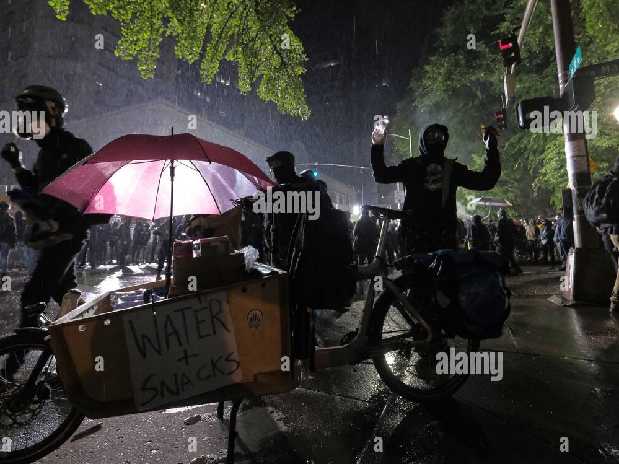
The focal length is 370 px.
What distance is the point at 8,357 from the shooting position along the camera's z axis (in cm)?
205

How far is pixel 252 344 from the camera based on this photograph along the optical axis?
2.14 metres

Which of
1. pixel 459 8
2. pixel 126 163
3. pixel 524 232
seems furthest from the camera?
pixel 459 8

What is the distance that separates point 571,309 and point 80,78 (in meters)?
55.8

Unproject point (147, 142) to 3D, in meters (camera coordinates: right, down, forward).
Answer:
(-0.98, -0.54, 2.16)

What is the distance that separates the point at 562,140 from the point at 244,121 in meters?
52.9

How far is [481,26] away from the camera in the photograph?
1074 inches

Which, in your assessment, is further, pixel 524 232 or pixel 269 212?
pixel 524 232

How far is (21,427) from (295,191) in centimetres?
265

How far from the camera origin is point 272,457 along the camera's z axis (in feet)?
7.02

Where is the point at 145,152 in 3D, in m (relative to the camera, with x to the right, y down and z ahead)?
(-0.95, -0.46, 2.07)

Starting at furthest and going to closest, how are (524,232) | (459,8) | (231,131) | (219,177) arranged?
1. (231,131)
2. (459,8)
3. (524,232)
4. (219,177)

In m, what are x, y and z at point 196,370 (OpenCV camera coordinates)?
(-0.64, 0.78, 2.04)

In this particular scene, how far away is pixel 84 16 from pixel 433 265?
6101 cm

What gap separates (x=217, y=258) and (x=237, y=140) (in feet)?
150

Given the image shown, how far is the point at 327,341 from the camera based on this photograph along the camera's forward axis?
4.50 m

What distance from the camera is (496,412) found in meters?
2.64

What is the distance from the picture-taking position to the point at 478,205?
96.7 ft

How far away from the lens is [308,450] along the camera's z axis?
2.21 meters

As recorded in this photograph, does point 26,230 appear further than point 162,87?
No

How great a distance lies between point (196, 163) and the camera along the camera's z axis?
2980mm

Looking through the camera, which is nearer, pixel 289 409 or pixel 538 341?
pixel 289 409

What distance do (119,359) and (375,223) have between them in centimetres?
1004
